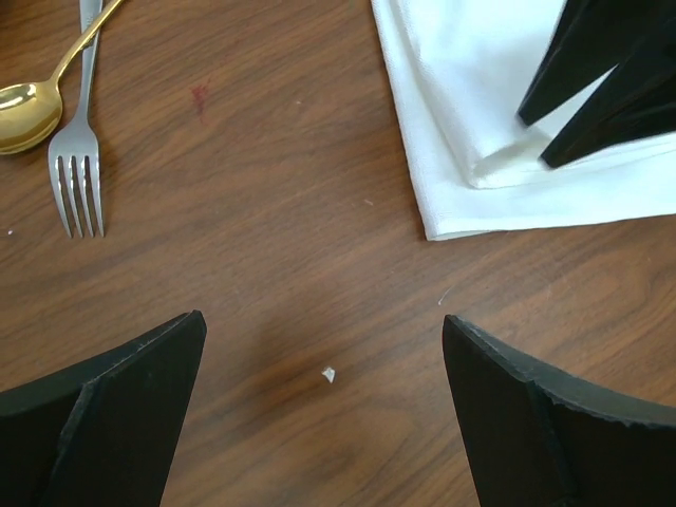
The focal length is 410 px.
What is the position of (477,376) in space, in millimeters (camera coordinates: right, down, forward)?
(36, 33, 112)

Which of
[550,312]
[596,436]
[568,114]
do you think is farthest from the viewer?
[550,312]

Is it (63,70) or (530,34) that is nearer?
(63,70)

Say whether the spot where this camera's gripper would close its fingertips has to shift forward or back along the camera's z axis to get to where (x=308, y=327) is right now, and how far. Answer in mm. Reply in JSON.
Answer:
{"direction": "forward", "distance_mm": 100}

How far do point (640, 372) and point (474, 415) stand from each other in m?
0.223

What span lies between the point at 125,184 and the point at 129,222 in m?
0.024

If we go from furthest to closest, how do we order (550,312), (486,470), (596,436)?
(550,312), (486,470), (596,436)

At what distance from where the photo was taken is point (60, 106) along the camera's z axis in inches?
9.54

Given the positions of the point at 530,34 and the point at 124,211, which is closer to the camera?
the point at 124,211

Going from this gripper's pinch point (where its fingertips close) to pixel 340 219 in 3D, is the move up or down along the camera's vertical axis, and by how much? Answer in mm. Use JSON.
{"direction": "up", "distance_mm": 48}

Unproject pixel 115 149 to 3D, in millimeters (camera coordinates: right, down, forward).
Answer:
(-140, -66, 249)

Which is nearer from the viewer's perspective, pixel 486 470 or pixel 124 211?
pixel 486 470

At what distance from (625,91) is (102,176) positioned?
270 millimetres

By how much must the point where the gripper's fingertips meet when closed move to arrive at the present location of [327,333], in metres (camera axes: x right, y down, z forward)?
(-0.002, 0.022, 0.101)

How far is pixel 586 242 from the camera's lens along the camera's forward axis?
0.902 feet

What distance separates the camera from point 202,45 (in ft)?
0.862

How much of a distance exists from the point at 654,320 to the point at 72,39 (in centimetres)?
41.8

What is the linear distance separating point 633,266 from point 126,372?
30.7cm

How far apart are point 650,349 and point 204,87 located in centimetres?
33.8

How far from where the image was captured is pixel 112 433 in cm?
9.0

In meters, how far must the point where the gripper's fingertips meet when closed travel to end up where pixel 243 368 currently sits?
0.115

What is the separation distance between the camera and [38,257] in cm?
23.6

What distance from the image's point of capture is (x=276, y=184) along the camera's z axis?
0.257m

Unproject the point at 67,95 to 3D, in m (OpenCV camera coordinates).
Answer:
(-0.169, -0.098, 0.248)

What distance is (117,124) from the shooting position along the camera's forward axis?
251 mm

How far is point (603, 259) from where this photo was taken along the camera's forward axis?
0.902 ft

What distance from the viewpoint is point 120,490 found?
9.3 cm
